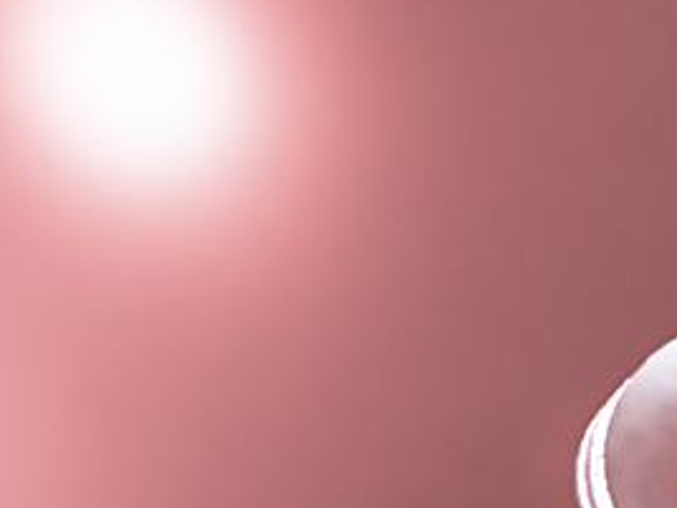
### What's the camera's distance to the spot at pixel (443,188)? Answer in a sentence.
It's 0.286 m away.

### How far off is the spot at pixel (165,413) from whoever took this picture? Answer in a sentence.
The depth is 0.281 m.

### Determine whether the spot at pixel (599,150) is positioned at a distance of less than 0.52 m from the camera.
Yes.

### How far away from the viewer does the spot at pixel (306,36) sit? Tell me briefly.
Somewhere near 0.306 m.

